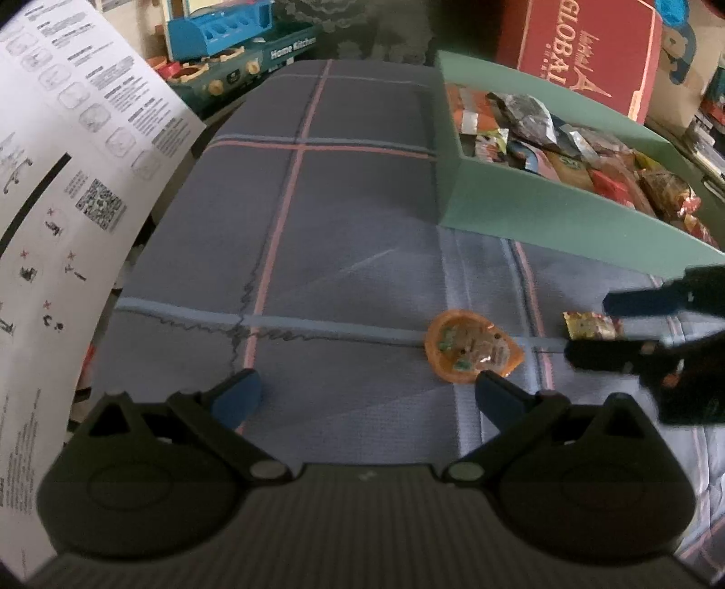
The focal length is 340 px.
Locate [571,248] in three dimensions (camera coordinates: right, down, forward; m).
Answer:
(0.156, -0.032, 0.221)

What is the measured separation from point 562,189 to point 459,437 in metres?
0.159

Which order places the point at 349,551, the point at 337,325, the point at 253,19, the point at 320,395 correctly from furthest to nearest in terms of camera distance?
the point at 253,19 > the point at 337,325 > the point at 320,395 > the point at 349,551

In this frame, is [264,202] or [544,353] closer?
[544,353]

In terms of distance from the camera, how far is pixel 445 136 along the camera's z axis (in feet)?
0.751

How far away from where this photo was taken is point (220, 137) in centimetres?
27.0

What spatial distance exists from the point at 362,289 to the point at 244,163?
15.3cm

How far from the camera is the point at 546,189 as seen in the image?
18.2 cm

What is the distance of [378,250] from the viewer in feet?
0.683

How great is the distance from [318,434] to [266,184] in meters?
0.179

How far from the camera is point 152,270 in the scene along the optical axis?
0.604ft

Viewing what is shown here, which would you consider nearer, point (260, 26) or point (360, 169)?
point (360, 169)

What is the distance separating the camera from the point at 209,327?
169mm

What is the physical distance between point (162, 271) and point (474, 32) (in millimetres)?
821

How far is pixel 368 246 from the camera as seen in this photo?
20.9cm

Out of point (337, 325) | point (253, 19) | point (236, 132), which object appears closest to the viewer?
point (337, 325)

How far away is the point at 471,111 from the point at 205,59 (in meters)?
0.558

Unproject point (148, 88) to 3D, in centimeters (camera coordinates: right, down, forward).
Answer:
(-28.9, -27.0, 32.0)

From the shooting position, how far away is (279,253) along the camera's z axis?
20.0 cm

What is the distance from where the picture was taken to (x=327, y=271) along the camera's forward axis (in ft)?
0.643

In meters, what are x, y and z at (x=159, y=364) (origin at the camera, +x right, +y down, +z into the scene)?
(-0.110, 0.040, 0.153)

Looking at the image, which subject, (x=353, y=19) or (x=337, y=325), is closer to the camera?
(x=337, y=325)

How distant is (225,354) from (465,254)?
0.156 metres
